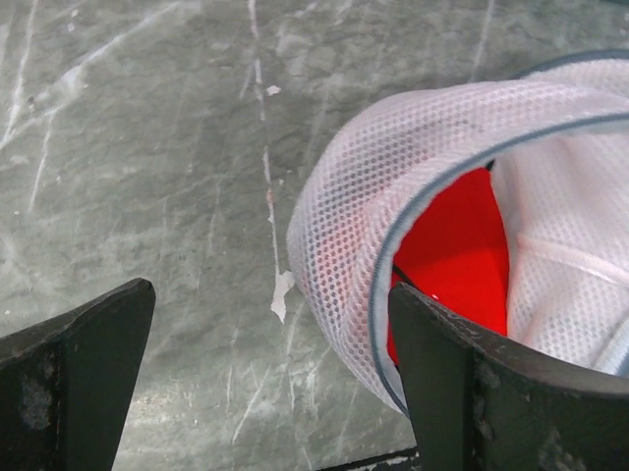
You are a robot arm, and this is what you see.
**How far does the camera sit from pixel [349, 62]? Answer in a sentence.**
Measured from the camera, pixel [349, 62] is 29.5cm away.

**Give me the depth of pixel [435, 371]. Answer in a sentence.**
Pixel [435, 371] is at a depth of 10.3cm.

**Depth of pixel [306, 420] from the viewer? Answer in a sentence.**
Pixel [306, 420] appears at a camera distance of 27.9cm.

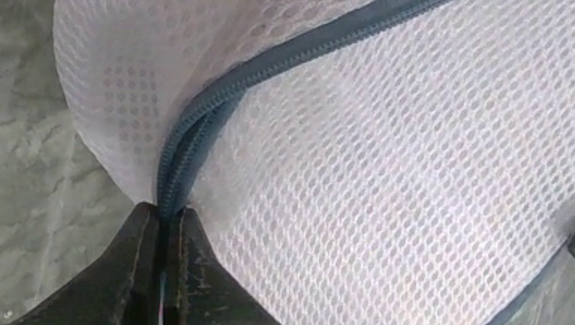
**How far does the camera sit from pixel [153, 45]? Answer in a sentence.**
Measured from the camera, pixel [153, 45] is 14.1cm away.

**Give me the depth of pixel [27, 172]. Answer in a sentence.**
Pixel [27, 172] is at a depth of 19.0cm.

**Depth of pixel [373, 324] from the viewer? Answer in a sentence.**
Pixel [373, 324] appears at a camera distance of 17.5cm.

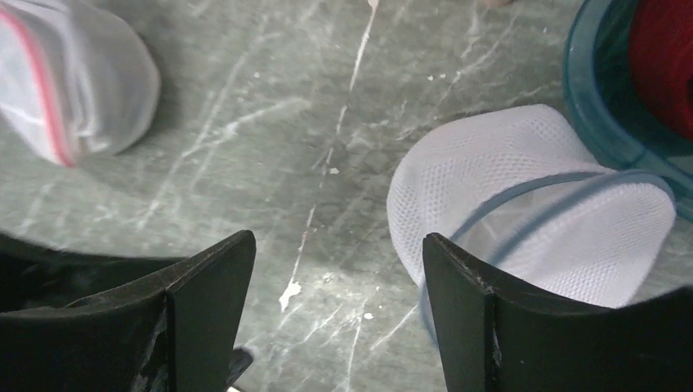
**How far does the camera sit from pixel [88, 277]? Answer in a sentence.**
Measured from the camera, pixel [88, 277] is 20.6cm away.

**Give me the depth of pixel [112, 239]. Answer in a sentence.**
Pixel [112, 239] is at a depth of 41.6cm.

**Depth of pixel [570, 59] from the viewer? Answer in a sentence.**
Pixel [570, 59] appears at a camera distance of 21.4cm.

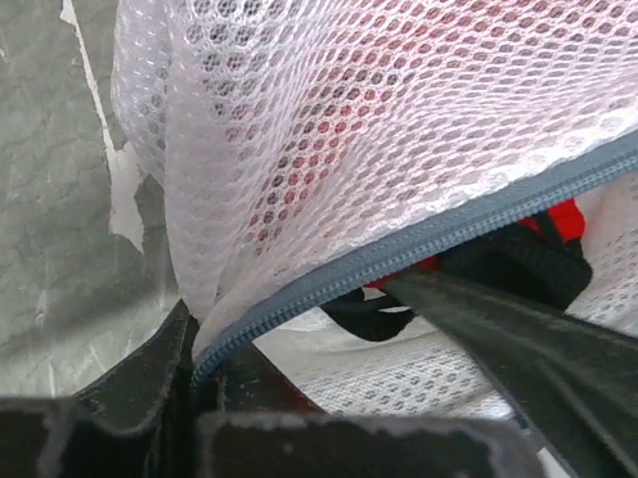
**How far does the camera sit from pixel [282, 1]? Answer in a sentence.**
Measured from the camera, pixel [282, 1] is 9.0cm away.

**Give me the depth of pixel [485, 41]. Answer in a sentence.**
Pixel [485, 41] is at a depth of 11.0cm.

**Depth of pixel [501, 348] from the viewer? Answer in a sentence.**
Pixel [501, 348] appears at a camera distance of 13.8cm.

